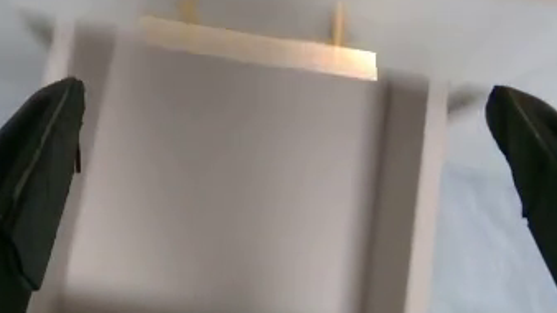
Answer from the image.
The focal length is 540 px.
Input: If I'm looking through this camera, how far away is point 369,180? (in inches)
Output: 23.7 in
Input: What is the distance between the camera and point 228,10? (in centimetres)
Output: 29.7 cm
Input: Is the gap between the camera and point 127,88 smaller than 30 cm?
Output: no
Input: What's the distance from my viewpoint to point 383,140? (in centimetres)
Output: 59.5 cm
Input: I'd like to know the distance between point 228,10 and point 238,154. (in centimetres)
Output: 31.2 cm
